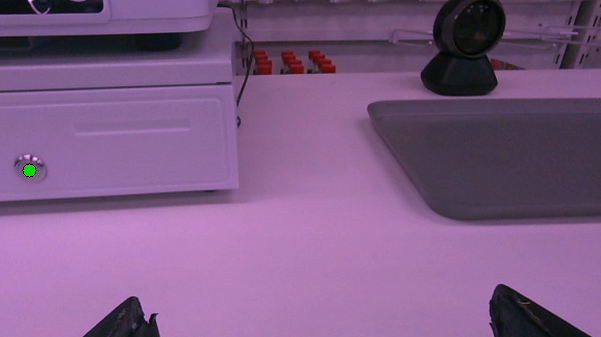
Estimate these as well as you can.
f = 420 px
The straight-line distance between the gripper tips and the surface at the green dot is 27.3 cm.
